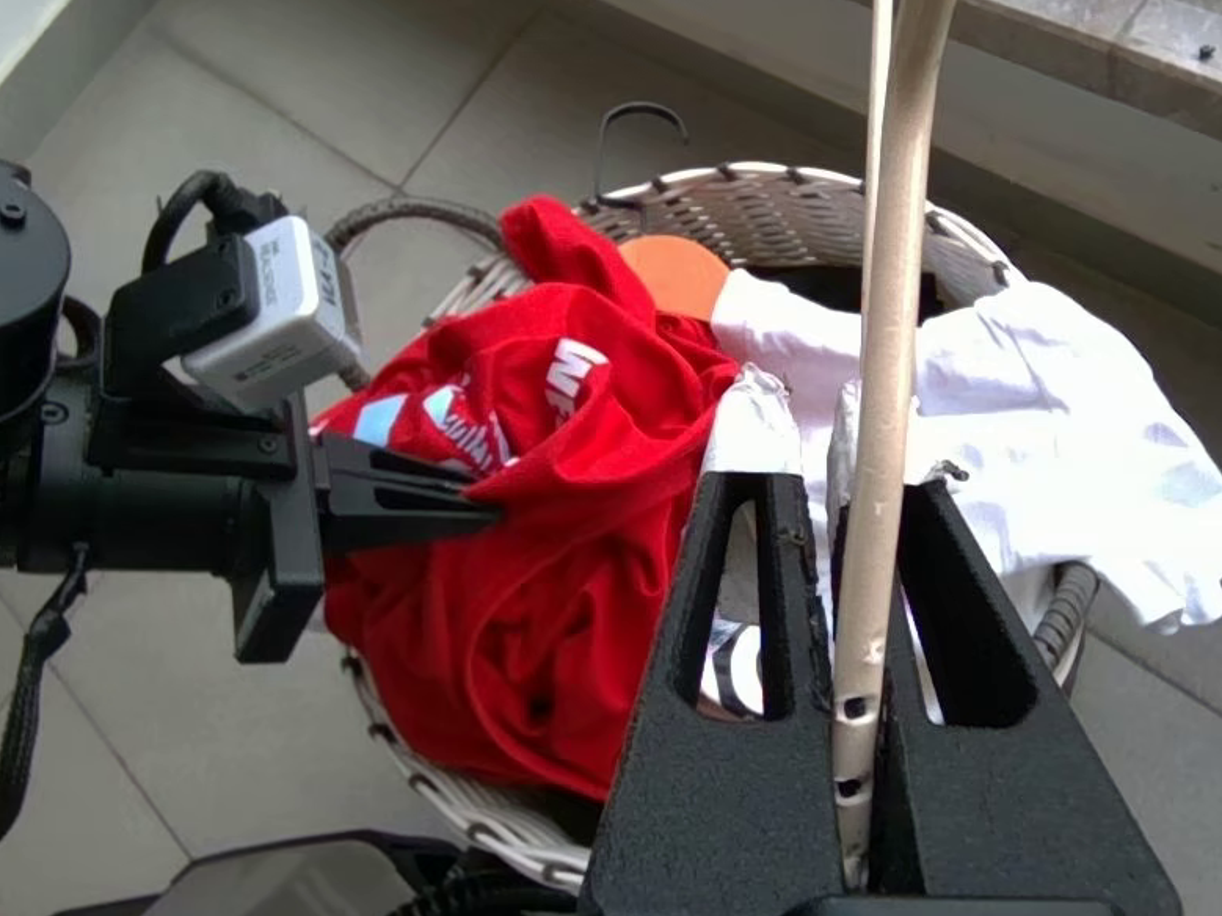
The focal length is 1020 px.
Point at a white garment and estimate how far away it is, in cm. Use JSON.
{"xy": [1094, 487], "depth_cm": 36.8}
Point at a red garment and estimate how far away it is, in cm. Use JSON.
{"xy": [494, 620], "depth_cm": 40.5}
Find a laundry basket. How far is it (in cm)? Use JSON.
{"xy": [774, 215], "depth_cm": 51.5}
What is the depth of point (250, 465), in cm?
29.6
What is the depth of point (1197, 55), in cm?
50.3
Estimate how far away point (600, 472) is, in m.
0.380
